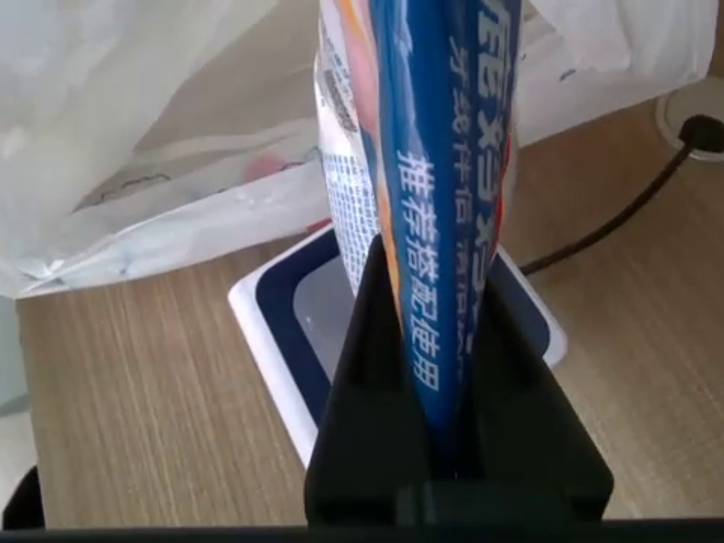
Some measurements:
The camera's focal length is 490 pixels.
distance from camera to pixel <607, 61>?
That's 207 mm.
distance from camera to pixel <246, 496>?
That's 209 mm.
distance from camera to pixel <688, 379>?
That's 213 mm.
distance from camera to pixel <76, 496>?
That's 215 mm.
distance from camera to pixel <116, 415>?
That's 227 mm.
